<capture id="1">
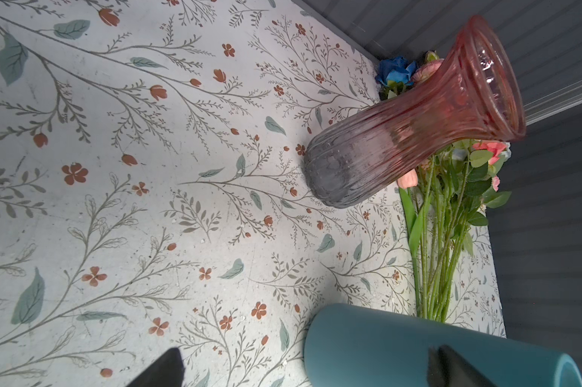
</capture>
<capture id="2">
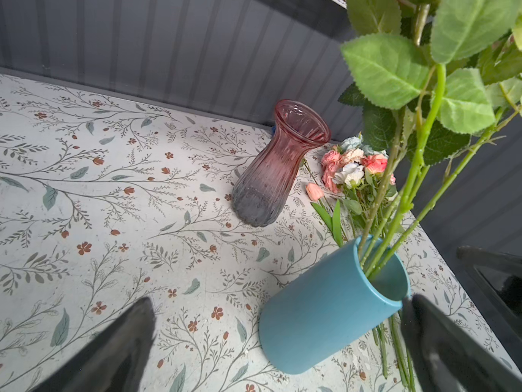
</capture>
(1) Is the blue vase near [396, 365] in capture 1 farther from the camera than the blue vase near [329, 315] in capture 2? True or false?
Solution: false
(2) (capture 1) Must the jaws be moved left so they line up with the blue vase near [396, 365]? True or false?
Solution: false
